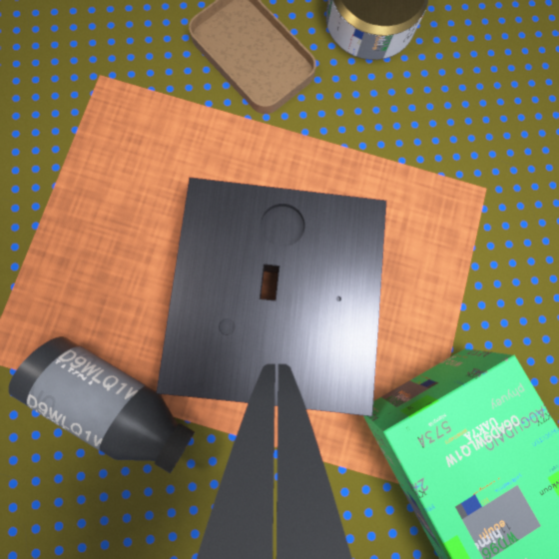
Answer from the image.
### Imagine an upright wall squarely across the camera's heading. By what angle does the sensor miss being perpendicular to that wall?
approximately 8 deg

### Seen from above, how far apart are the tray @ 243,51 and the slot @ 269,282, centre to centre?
approximately 22cm

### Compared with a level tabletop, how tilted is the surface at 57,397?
approximately 2 deg

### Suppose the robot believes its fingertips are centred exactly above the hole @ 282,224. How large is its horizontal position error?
approximately 9cm

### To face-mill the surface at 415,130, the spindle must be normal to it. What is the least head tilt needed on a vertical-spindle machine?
approximately 0 deg

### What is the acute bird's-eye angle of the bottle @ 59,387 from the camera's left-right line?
approximately 30 deg

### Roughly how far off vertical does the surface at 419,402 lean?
approximately 0 deg

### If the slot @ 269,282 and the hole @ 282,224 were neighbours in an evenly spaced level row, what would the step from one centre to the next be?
approximately 4cm

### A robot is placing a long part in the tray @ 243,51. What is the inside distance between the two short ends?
approximately 11cm

